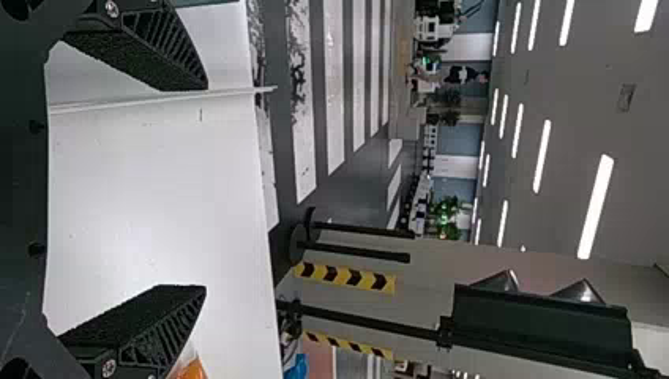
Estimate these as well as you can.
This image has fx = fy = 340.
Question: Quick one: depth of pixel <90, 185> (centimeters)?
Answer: The estimated depth of pixel <90, 185> from the camera is 32.4 centimeters.

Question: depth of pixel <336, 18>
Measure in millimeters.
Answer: In this image, the depth of pixel <336, 18> is roughly 3148 millimeters.

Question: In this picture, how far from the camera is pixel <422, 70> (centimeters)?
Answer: The depth of pixel <422, 70> is 835.6 centimeters.

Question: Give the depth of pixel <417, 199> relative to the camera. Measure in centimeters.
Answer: From the viewpoint of this photo, pixel <417, 199> is 1013.5 centimeters away.

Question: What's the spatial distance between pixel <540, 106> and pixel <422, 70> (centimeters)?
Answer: Pixel <540, 106> and pixel <422, 70> sit about 307.3 centimeters from each other.

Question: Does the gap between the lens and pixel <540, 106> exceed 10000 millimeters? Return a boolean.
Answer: false

